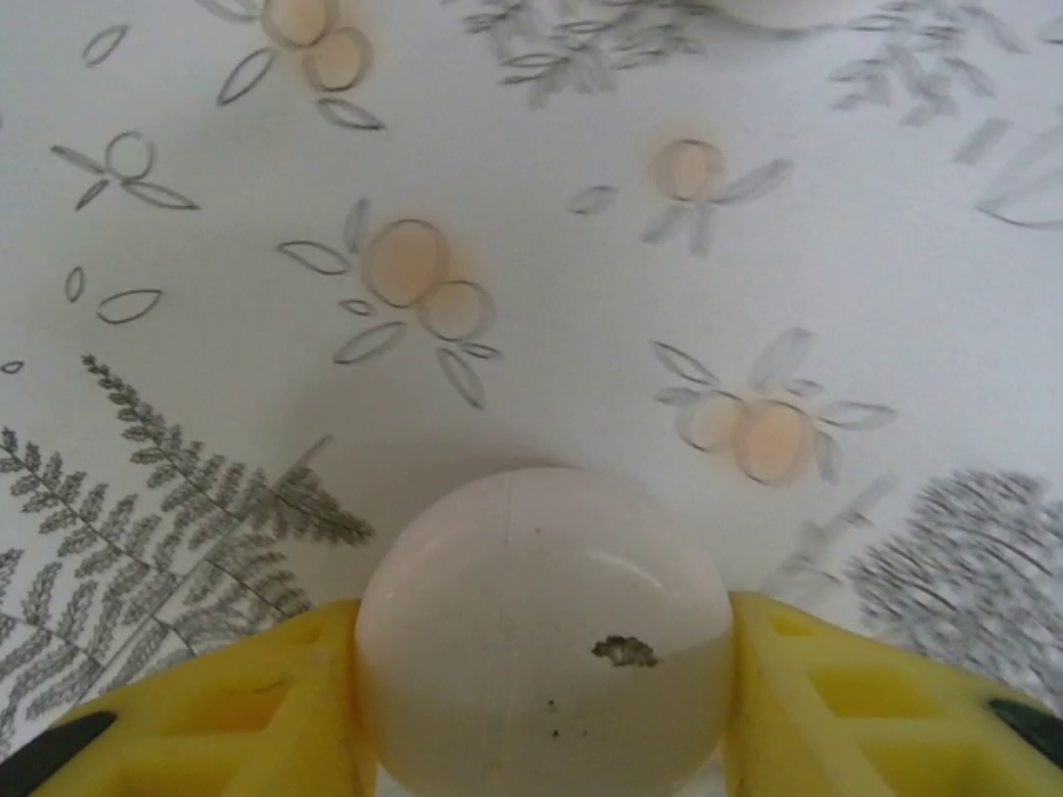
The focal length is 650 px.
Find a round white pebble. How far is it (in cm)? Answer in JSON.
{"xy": [543, 631], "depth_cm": 7.3}
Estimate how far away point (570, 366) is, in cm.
9.7
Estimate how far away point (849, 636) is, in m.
0.075
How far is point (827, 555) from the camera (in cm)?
10.2
